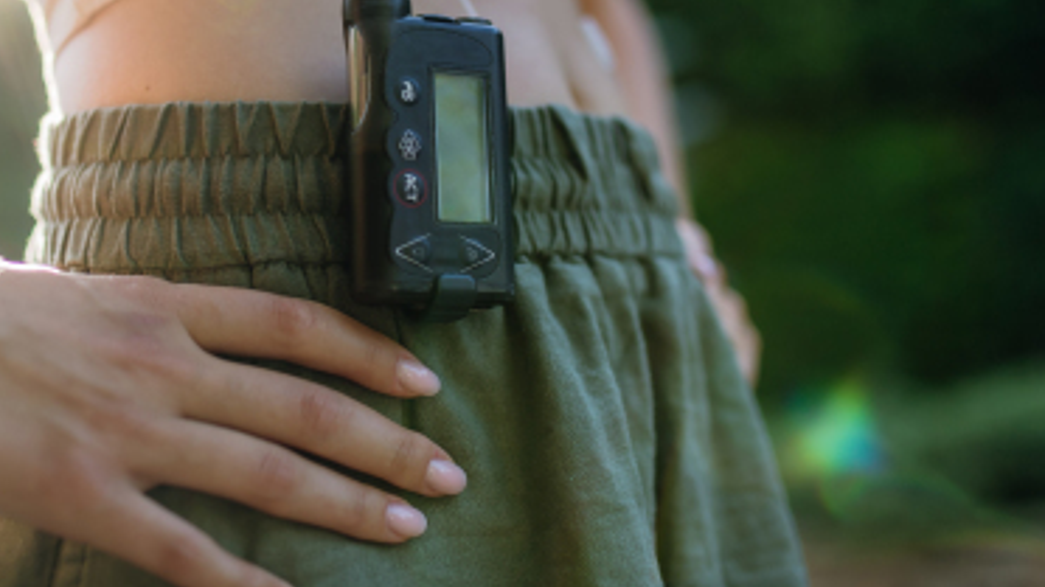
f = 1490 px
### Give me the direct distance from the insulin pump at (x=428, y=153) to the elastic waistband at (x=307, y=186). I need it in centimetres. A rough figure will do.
The distance is about 4 centimetres.

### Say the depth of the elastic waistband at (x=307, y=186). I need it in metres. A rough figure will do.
I'd say 0.45 metres.

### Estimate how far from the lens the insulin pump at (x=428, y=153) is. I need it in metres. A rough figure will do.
About 0.44 metres.

